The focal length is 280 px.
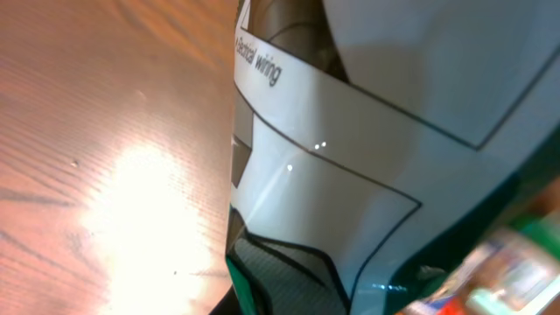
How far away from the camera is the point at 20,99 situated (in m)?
0.260

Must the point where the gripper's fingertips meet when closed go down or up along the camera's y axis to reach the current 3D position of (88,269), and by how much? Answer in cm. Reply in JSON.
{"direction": "down", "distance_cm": 8.6}

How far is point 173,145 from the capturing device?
0.920ft

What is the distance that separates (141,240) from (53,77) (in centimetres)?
17.7

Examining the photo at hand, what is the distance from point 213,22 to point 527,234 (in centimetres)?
36.6

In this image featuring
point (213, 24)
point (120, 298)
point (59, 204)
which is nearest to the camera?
point (213, 24)

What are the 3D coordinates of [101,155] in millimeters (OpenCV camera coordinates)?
(-173, -1, 276)

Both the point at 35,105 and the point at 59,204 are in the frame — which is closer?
the point at 35,105

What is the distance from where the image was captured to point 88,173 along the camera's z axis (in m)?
0.279

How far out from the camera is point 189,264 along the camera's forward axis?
307 mm

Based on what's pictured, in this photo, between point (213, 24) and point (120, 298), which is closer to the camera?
point (213, 24)

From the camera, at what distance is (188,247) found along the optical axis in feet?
0.994

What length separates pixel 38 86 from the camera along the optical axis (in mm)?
259

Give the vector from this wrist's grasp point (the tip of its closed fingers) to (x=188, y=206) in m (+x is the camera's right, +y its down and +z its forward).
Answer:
(-0.092, 0.018, 0.200)

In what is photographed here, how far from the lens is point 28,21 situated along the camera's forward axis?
248 mm

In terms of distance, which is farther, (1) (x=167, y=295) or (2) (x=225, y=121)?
(1) (x=167, y=295)

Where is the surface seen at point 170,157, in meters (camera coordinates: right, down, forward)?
(-0.107, 0.002, 0.282)

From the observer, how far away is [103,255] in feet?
0.977

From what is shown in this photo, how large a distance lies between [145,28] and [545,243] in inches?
16.86

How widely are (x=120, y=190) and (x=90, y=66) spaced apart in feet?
0.395

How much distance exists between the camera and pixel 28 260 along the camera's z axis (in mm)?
292

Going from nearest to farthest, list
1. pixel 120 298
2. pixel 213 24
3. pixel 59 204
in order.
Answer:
pixel 213 24
pixel 59 204
pixel 120 298

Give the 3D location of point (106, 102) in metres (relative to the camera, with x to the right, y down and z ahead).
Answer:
(-0.162, -0.051, 0.267)

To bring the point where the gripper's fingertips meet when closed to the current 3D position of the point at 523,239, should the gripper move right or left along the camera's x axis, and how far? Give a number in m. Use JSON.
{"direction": "right", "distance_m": 0.243}

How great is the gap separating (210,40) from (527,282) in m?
0.376

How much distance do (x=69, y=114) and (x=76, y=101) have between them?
14 mm

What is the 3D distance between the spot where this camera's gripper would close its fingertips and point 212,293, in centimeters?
26.2
